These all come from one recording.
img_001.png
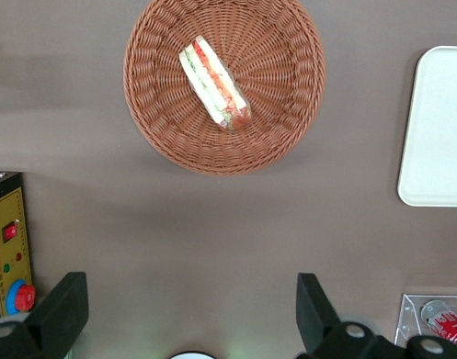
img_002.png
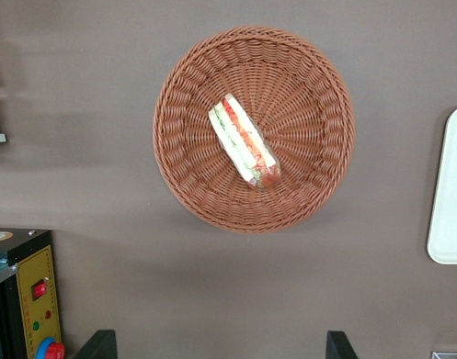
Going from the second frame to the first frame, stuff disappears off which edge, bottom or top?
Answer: top
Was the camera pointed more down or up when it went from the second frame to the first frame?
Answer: down
